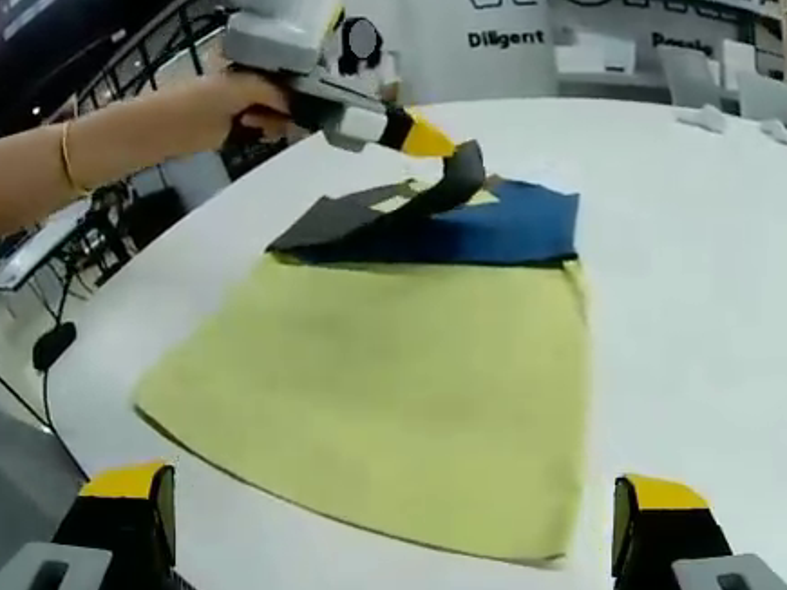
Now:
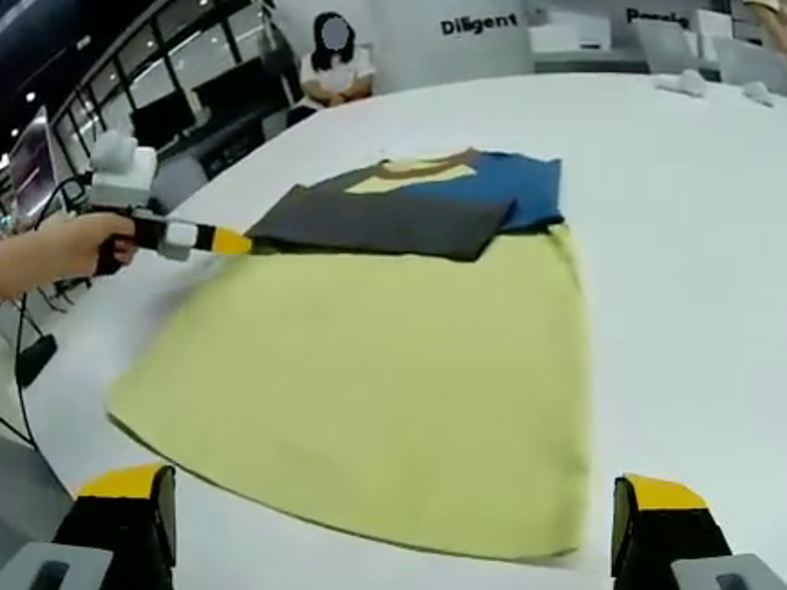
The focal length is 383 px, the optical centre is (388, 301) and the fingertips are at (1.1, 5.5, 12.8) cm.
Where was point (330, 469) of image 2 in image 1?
[346, 470]
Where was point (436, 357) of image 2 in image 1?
[452, 374]
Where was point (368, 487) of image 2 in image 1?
[380, 488]
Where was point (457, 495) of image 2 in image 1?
[463, 501]
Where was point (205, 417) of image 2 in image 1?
[231, 415]
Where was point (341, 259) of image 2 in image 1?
[364, 274]
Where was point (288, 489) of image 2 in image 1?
[305, 485]
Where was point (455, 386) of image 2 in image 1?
[467, 402]
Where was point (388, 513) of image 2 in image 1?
[395, 512]
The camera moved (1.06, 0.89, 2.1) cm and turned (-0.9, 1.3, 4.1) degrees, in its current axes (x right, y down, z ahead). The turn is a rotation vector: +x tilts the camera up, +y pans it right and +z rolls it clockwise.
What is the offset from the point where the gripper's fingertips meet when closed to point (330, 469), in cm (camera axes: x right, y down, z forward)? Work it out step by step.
Same point in image 1: (346, 470)
Lens distortion: too large to triangulate
Depth by eye ≈ 18.1 cm
Right of the camera ≈ -3.0 cm
Down from the camera ≈ 8.6 cm
From the fingertips = (right, down, depth) - fingertips = (-3.0, 8.6, 18.1) - (1.1, 5.5, 12.8) = (-4.1, 3.1, 5.3) cm
Between the fingers? no
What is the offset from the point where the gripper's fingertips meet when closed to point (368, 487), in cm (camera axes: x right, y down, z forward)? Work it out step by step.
Same point in image 1: (380, 488)
Lens distortion: too large to triangulate
Depth by eye ≈ 16.7 cm
Right of the camera ≈ -1.0 cm
Down from the camera ≈ 8.9 cm
From the fingertips = (right, down, depth) - fingertips = (-1.0, 8.9, 16.7) - (1.1, 5.5, 12.8) = (-2.1, 3.4, 3.9) cm
Between the fingers? no
